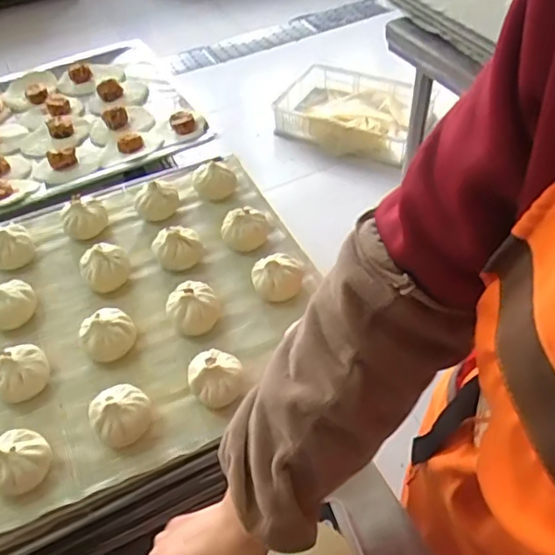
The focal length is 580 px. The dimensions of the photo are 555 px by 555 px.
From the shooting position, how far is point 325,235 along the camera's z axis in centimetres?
241.2

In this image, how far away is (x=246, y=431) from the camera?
0.42 meters

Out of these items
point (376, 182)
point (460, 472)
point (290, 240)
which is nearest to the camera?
point (460, 472)

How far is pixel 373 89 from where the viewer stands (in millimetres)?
2298

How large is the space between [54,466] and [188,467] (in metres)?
0.12

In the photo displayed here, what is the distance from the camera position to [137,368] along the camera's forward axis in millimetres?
586

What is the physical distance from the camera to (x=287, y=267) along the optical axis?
61.5 cm

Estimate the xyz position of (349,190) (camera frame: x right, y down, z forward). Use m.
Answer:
(0.293, -0.354, 2.335)

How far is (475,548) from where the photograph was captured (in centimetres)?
45.3

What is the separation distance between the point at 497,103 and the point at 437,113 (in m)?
1.19

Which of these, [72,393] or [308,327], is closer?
[308,327]

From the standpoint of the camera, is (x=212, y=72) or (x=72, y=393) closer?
(x=72, y=393)

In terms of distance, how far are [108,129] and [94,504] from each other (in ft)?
2.01

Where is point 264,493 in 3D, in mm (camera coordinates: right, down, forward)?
(-9, 148, 394)

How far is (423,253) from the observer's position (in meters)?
0.36

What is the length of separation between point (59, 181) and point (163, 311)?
324 mm

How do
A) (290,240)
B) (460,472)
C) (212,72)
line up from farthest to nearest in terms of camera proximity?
(212,72) > (290,240) > (460,472)

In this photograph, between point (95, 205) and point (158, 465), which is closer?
point (158, 465)

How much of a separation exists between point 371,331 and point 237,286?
0.31 meters

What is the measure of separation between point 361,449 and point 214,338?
0.24 meters

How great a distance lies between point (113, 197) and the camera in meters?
0.75

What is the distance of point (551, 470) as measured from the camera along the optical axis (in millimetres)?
251

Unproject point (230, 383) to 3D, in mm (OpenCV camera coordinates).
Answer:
(-44, 100, 541)
